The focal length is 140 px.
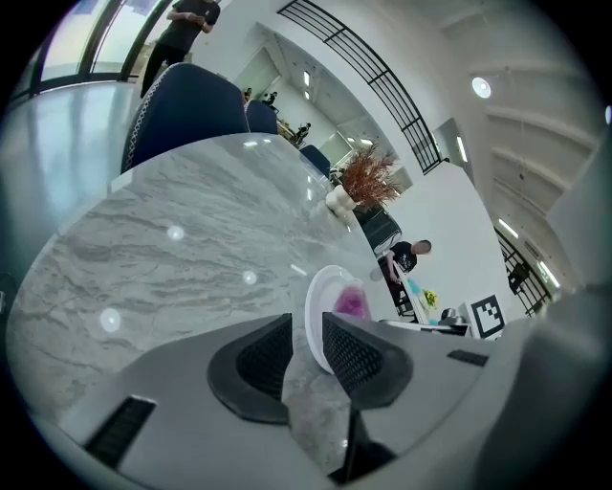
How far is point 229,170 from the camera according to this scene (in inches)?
8.08

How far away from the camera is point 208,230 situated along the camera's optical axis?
126mm

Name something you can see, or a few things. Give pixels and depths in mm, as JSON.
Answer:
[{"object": "plate", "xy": [317, 304], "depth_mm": 173}]

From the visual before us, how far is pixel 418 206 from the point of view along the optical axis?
10.527ft

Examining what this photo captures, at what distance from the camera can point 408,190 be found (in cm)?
370.5

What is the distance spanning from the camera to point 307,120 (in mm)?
5579

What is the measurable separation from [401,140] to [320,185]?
4.336 metres

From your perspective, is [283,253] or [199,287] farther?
[283,253]

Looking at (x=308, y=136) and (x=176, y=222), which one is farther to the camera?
(x=308, y=136)

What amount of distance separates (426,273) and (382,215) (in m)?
1.667

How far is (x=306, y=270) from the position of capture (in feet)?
0.674

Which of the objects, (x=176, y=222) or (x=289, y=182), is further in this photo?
(x=289, y=182)

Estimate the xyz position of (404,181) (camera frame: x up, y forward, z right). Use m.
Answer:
(2.095, 4.085, 3.224)

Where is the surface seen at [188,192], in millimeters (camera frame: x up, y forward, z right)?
(56, 127, -131)

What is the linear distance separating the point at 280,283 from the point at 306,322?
0.051 metres

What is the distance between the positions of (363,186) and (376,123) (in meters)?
4.191

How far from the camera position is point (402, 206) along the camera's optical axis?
360.2 cm

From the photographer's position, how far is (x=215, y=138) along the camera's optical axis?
228mm
